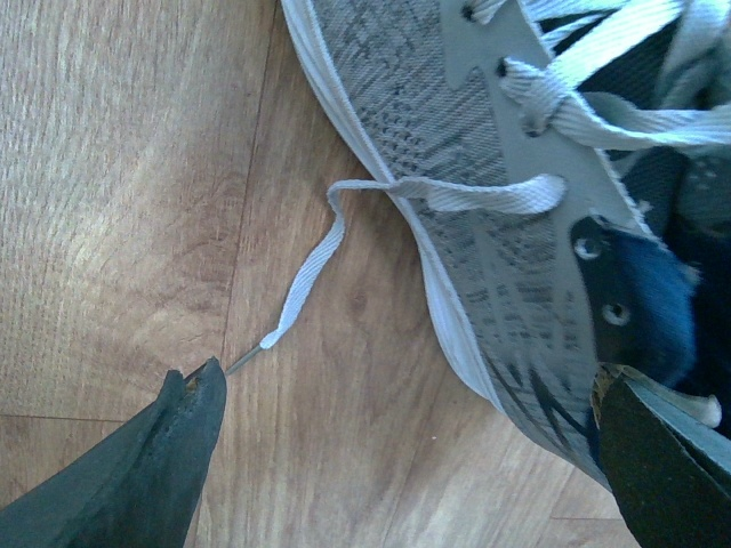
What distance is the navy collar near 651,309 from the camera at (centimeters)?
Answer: 8.8cm
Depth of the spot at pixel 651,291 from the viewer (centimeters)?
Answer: 8.7cm
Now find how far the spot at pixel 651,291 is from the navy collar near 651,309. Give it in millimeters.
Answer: 4mm
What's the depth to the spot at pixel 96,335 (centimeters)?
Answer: 18.3cm
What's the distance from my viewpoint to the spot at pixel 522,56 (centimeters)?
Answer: 9.1cm
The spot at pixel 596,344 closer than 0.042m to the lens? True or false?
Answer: False
